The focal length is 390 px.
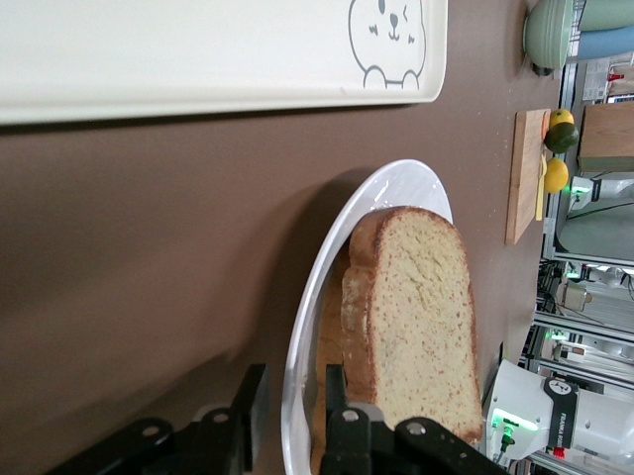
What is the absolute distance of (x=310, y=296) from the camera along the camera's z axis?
0.154 m

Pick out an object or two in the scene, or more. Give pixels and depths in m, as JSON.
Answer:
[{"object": "slice", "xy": [420, 308], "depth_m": 0.213}]

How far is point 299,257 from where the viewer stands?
200 millimetres

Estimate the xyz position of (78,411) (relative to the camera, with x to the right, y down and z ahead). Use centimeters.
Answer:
(-7.4, 5.2, 11.6)

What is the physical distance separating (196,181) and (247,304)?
0.059 metres

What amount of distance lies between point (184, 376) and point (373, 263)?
99mm

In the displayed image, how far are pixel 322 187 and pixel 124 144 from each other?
10.9 centimetres

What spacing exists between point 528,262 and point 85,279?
3.712ft

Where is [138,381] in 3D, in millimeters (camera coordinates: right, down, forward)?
(-63, 48, 131)

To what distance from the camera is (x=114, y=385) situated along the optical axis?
125mm

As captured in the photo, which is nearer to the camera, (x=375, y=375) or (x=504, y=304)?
(x=375, y=375)

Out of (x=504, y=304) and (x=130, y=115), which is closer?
(x=130, y=115)

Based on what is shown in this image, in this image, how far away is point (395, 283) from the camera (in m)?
0.199

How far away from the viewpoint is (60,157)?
0.105m

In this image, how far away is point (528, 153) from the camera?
0.712 meters

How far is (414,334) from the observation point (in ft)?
0.679

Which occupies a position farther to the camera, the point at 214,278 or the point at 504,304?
the point at 504,304

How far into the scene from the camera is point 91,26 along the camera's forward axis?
107mm
